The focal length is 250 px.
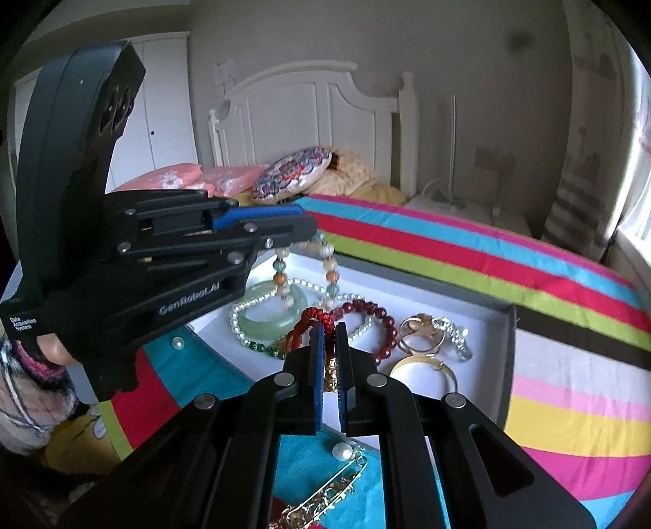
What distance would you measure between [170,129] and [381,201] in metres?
1.99

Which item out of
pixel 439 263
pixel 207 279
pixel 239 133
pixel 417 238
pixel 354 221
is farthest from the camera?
pixel 239 133

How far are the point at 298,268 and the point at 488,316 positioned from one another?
9.13 inches

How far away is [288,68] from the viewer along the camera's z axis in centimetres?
105.6

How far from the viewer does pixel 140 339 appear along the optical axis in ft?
0.22

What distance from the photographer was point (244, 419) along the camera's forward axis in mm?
55

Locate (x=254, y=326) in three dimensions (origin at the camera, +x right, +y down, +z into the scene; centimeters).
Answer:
(-6.6, 5.7, 22.3)

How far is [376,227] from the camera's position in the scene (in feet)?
1.38

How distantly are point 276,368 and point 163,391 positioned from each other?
0.12 metres

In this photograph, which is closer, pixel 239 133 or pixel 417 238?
pixel 417 238

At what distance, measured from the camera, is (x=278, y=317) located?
0.23m

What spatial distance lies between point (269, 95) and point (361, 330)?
4.923ft

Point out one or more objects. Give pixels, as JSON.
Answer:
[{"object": "pale green jade bangle", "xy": [269, 318]}, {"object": "white pearl strand", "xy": [234, 323]}, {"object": "thin gold bangle", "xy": [427, 368]}, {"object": "dark red bead bracelet", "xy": [377, 321]}, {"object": "striped multicolour cloth", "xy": [549, 415]}, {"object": "gold ornate safety-pin brooch", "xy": [325, 493]}]

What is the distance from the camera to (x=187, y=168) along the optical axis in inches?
44.76

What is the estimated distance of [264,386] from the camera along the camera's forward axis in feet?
0.23

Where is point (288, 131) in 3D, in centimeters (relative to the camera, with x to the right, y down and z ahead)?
(-21.3, -76.1, 128.8)

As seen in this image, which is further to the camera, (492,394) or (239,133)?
(239,133)

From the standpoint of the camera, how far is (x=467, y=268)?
0.987 feet
